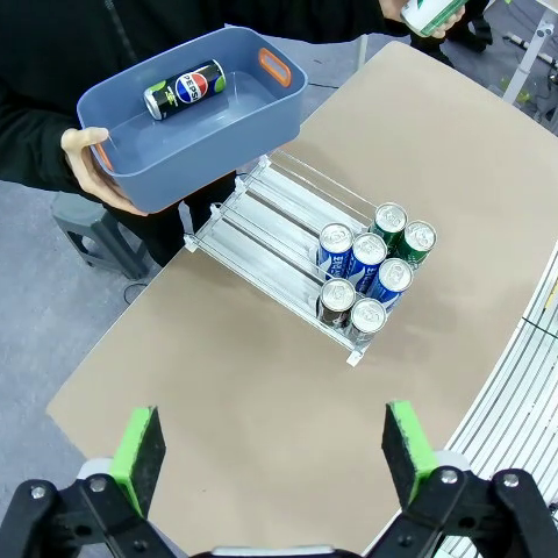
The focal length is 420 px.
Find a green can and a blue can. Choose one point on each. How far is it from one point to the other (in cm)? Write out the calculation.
Green can: pixel (415, 244), depth ≈ 60.3 cm
Blue can: pixel (369, 247), depth ≈ 60.4 cm
Offset across the image ≈ 7.3 cm
Depth offset = 60.4 - 60.3 = 0.1 cm
Total distance = √(offset across the image² + depth offset²) = √(7.3² + 0.1²) = 7.3 cm
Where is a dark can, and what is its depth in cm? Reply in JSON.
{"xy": [167, 98], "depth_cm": 53.6}
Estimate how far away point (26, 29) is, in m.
0.432
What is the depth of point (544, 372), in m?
0.783
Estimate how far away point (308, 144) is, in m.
0.839
